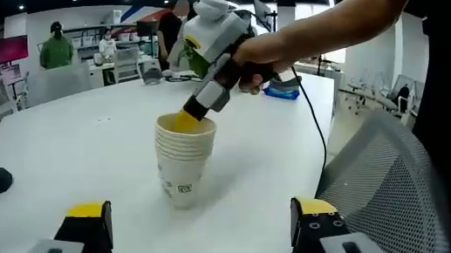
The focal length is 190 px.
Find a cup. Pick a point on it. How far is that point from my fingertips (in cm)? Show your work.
Where the fingertips would meet: pixel (196, 186), depth ≈ 12.4 cm
Cup: pixel (183, 154), depth ≈ 20.0 cm
Ahead = object depth - fingertip depth = 20.0 - 12.4 = 7.6 cm
Right of the fingertips ≈ -1.6 cm
Down from the fingertips ≈ -0.7 cm
Straight-line distance = √(ahead² + right² + down²) = √(7.6² + (-1.6)² + (-0.7)²) = 7.8 cm
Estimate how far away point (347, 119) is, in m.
2.46
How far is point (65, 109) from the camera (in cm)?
65.7
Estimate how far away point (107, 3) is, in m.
4.34
